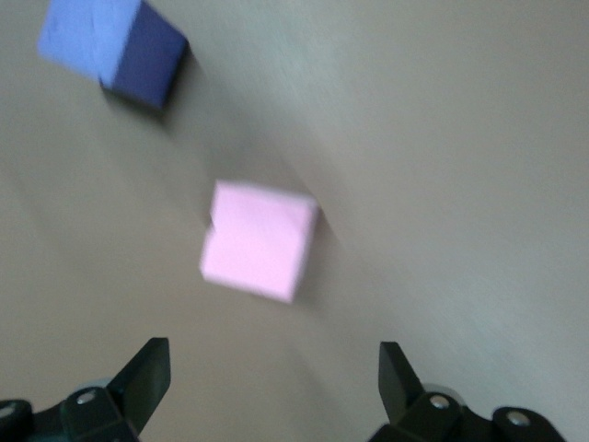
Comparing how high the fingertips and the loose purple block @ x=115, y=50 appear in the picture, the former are lower.
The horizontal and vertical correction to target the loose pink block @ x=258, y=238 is 1 inch left and 2 inches up.
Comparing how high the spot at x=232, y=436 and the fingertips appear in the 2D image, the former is lower.
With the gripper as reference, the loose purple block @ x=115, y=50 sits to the left.
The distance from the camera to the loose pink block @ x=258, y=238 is 9 inches.
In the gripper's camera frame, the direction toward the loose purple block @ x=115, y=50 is up.
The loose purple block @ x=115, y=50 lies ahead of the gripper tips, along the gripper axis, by 3 inches.
